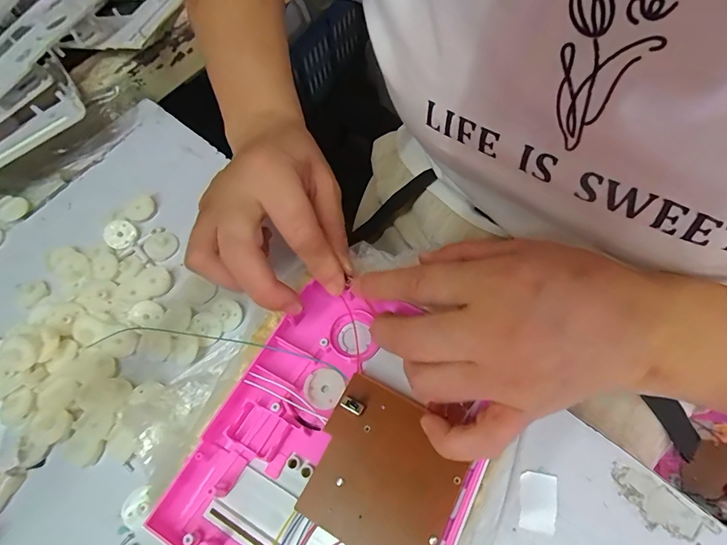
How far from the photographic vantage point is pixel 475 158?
22.2cm

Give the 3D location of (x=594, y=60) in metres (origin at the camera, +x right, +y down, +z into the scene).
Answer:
(0.090, -0.082, 0.158)

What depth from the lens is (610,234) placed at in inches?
7.86

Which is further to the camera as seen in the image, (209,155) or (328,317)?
(209,155)

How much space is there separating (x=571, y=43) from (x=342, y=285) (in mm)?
161

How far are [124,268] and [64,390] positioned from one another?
0.091m

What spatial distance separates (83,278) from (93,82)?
0.668ft

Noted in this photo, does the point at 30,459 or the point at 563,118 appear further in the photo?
the point at 30,459

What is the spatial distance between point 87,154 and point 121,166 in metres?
0.039

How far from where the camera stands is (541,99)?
0.585 feet

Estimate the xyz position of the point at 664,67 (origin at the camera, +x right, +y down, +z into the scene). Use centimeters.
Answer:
(10.7, -7.3, 14.4)

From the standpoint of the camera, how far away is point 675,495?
0.748 feet

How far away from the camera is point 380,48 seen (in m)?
0.232

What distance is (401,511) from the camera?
0.651 ft

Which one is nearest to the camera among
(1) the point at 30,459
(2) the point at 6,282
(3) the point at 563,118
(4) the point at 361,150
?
(3) the point at 563,118

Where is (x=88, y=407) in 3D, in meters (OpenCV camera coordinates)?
(-0.175, 0.086, 0.267)

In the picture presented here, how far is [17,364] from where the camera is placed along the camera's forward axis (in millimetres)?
274

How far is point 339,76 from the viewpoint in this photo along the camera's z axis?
3.254 ft

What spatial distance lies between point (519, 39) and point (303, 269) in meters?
0.200

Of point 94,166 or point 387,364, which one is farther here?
point 94,166

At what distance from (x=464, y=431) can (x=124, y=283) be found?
25.9cm

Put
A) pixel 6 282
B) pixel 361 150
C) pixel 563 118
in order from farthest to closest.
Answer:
pixel 361 150, pixel 6 282, pixel 563 118

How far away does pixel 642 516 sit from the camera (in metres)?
0.225
